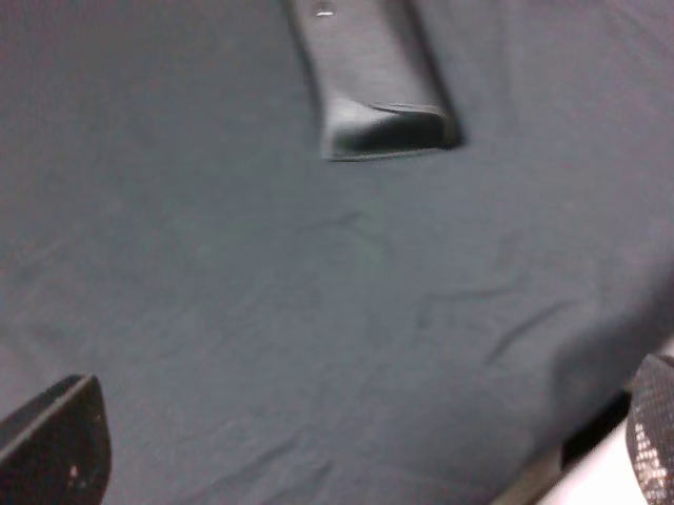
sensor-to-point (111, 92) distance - 0.38 m
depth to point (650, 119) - 0.38 m
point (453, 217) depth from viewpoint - 0.36 m
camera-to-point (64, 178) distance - 0.36 m
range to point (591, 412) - 0.32 m
